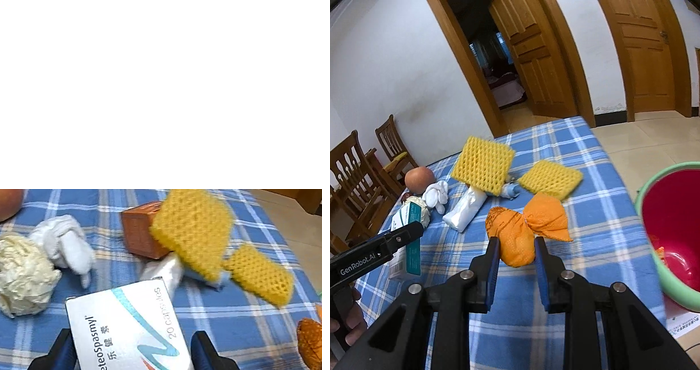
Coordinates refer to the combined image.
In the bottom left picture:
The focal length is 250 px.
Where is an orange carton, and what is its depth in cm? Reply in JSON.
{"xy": [140, 234], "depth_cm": 23.4}
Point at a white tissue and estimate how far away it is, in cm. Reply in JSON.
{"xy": [67, 242], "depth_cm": 19.7}
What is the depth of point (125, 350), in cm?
10.5
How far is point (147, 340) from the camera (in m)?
0.108
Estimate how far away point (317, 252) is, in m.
1.431
